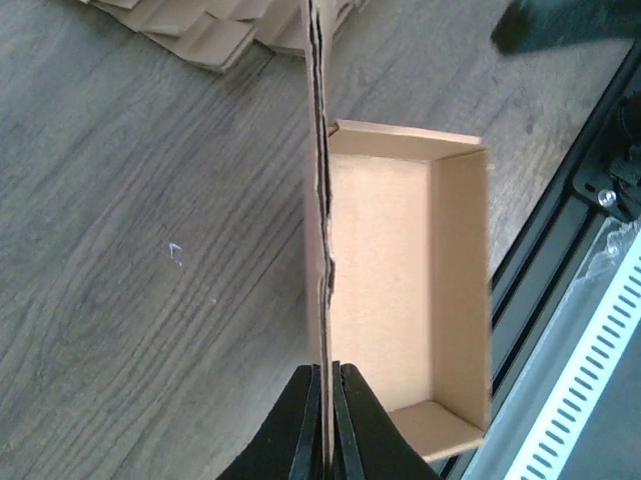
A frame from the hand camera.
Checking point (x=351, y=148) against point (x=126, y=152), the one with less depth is point (x=351, y=148).
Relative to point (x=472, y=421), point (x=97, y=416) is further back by 103 mm.
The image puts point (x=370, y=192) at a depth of 247 mm.
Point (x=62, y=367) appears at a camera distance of 347 mm.
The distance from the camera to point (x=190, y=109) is 388 mm.
